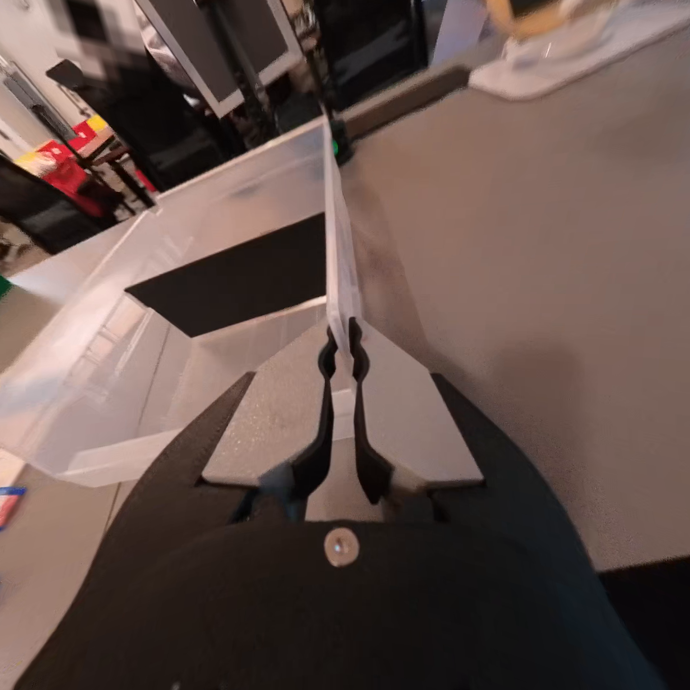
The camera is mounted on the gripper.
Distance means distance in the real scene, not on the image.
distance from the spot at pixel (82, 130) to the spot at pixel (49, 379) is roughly 314.5 centimetres
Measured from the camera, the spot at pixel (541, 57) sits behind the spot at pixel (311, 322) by 14.3 centimetres.
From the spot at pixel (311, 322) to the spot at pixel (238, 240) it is 16.1 centimetres.
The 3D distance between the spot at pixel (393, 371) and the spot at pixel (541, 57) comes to 57.5 centimetres.
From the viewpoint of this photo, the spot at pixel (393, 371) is 9.5 centimetres away.
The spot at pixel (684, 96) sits 27.5 centimetres from the camera.
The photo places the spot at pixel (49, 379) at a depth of 19.1 centimetres.
